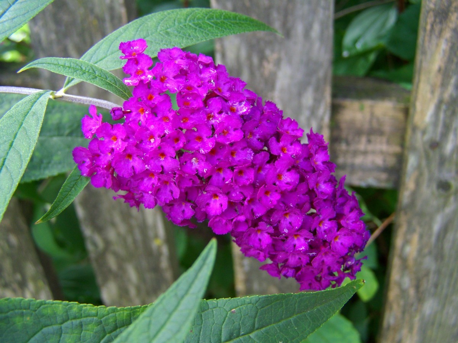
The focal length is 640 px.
[request] Find the distance between the green leaf seen at 170,34 and the camera. I need it in cm. Digits only.
[reply] 25.5
[request] Verify: the purple flower cluster has smaller depth from the camera than the weathered fence board seen at 368,130.
[reply] Yep.
[request] Find the depth of pixel 426,169. I need it in cm. Digits only.
[reply] 33.2
